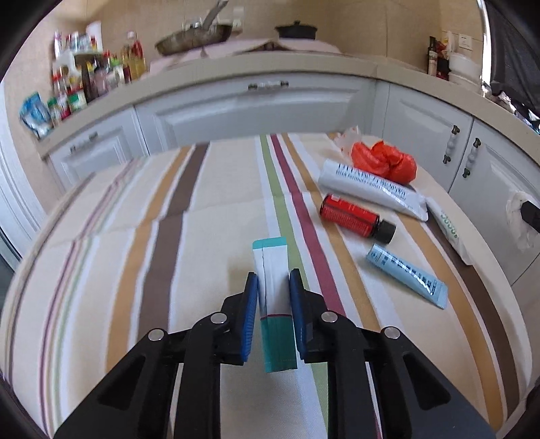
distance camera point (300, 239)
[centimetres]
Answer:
17.9 centimetres
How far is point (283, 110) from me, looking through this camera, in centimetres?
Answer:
56.5 centimetres
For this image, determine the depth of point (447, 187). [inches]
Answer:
17.2 inches
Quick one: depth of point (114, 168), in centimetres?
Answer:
35.4 centimetres
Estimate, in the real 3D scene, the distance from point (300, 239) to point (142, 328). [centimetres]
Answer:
15.2 centimetres
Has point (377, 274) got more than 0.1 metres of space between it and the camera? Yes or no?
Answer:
yes
